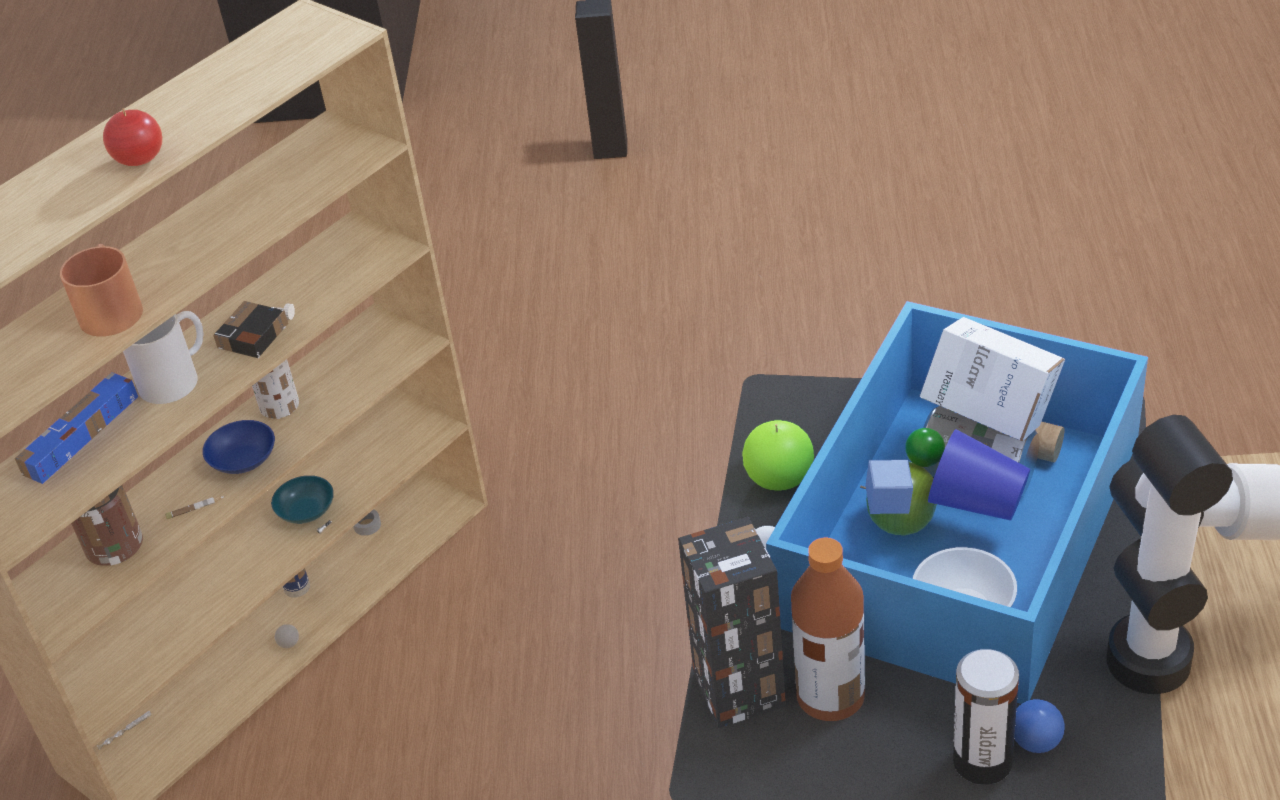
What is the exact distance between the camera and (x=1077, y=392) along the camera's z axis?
1.93m

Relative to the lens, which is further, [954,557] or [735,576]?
[954,557]

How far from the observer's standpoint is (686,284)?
3671mm

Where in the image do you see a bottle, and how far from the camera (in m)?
[828, 635], 1.630 m

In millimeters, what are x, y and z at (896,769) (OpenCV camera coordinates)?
(234, 337, 1667)

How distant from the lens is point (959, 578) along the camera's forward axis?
181.1cm

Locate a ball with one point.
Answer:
[925,447]

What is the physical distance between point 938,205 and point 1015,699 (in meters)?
2.32

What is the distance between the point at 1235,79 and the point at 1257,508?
263.6 cm

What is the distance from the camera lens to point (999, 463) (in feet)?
5.84

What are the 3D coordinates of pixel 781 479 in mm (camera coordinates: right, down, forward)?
(147, 83, 1903)

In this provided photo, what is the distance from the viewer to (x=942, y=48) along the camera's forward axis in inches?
166.12

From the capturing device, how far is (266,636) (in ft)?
10.08

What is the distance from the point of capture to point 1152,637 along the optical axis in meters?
1.67

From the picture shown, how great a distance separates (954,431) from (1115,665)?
272 mm

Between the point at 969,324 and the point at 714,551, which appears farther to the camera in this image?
the point at 969,324

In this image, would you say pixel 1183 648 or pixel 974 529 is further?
pixel 974 529

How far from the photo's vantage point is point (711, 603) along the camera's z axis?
5.255 feet

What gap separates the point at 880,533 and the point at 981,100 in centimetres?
237.0
